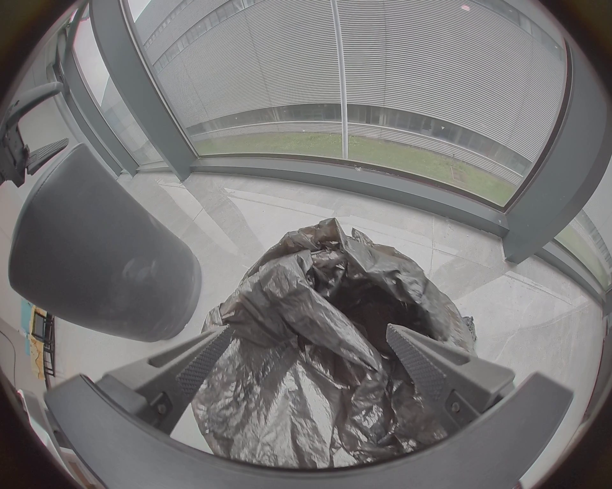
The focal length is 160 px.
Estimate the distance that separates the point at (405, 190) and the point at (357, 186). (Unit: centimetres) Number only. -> 14.1
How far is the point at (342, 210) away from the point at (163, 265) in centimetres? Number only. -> 46.9
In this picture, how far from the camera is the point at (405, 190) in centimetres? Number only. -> 41.0
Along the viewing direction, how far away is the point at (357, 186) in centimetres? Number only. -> 46.8
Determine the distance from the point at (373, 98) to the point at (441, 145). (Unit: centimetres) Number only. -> 21.2
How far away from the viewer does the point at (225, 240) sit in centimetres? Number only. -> 46.0
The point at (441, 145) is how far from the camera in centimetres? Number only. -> 31.0
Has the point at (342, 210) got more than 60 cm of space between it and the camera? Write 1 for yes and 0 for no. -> 0
